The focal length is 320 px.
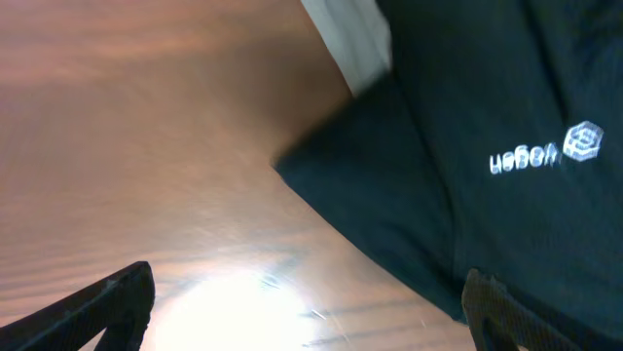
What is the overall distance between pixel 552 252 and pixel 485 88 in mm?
135

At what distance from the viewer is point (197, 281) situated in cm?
25.2

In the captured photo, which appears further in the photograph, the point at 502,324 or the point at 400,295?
the point at 400,295

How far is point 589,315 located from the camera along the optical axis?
23.5 cm

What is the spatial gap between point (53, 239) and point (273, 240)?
0.176 m

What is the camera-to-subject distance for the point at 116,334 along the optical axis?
0.082 m

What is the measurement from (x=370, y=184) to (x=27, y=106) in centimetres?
28.7

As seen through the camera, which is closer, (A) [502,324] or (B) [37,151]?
(A) [502,324]

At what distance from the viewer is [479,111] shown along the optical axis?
245 millimetres

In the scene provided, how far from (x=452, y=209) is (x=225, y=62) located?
0.222 m

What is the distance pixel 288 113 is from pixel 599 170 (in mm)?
240

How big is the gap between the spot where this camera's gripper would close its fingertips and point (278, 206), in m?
0.166

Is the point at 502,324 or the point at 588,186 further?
the point at 588,186

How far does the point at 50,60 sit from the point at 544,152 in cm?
40.4

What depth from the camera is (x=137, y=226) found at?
253 millimetres

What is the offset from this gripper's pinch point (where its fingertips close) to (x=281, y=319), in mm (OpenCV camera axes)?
(-21, 81, 157)

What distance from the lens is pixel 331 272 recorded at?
10.07 inches

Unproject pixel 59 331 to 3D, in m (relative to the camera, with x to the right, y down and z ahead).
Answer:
(-0.048, 0.031, 0.061)

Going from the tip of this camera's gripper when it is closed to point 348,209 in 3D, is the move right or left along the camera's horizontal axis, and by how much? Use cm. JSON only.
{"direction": "right", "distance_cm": 3.2}

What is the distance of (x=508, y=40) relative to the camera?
9.59 inches

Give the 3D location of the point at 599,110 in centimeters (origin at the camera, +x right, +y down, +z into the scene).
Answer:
(21.6, -4.7, 23.3)

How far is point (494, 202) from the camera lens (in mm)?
243

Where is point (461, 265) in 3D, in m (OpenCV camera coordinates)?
(0.121, 0.072, 0.248)

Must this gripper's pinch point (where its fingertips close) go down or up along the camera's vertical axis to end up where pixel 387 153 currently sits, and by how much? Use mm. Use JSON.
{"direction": "up", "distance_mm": 51}

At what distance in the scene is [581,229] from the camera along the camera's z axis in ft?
0.776
